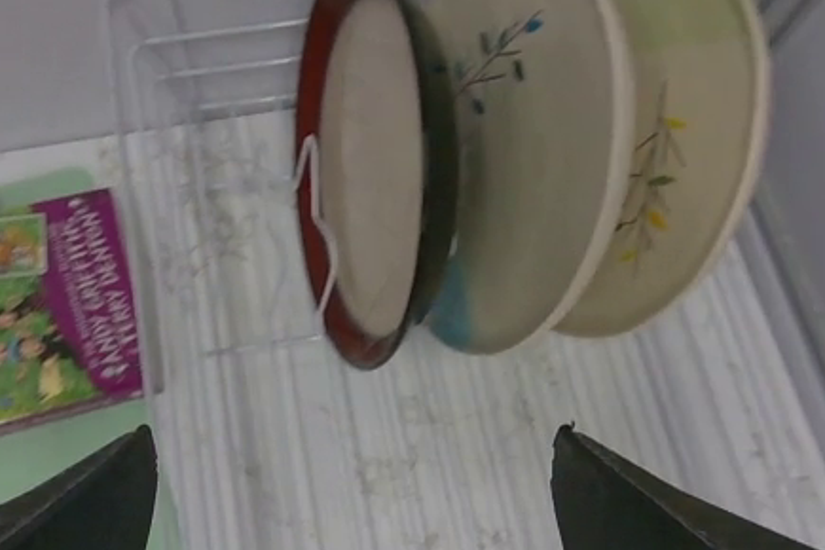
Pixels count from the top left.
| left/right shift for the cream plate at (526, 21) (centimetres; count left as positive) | -8.2 |
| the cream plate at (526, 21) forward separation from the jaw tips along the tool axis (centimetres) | 26.3 |
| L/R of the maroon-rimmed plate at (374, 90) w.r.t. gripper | right |
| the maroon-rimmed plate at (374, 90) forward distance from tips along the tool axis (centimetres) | 25.4 |
